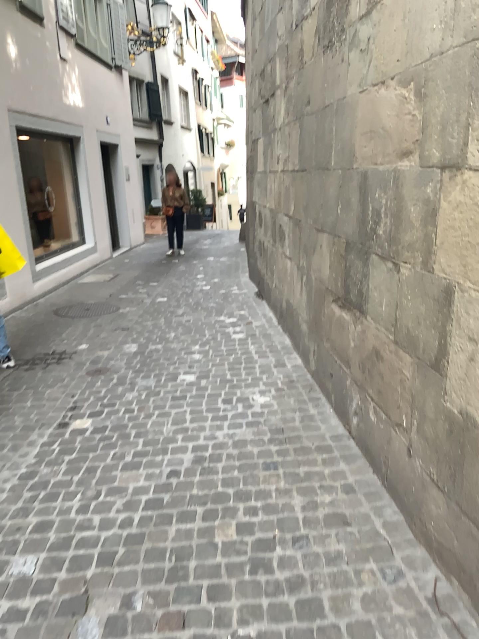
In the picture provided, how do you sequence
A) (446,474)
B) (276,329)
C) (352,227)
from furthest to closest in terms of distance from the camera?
(276,329), (352,227), (446,474)

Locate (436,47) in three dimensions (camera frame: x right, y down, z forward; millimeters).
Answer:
(644, -860, 1733)

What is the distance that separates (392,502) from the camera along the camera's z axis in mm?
2236

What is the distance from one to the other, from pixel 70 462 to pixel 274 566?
53.2 inches

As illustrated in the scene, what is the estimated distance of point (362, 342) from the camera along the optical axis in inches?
103

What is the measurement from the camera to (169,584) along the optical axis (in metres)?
1.93

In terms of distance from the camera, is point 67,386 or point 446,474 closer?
point 446,474

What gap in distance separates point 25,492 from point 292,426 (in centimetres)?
142

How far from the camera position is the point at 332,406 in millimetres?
3168

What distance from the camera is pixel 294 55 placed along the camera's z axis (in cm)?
385

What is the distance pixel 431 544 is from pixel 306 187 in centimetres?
238

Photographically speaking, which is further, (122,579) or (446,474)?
(122,579)

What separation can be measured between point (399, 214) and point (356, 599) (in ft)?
4.60

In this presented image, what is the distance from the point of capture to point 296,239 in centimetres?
398

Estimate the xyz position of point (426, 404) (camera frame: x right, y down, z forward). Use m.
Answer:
(0.67, 0.33, 1.90)

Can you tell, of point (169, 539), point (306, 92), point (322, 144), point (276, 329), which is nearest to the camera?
point (169, 539)

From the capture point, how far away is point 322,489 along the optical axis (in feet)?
7.87

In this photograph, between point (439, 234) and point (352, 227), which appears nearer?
point (439, 234)

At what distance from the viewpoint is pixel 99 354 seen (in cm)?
451

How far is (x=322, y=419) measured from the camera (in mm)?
3078

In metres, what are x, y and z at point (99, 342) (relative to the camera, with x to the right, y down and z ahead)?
(-1.26, 0.27, 4.84)

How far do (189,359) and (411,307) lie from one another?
249 cm

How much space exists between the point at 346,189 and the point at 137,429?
179 centimetres
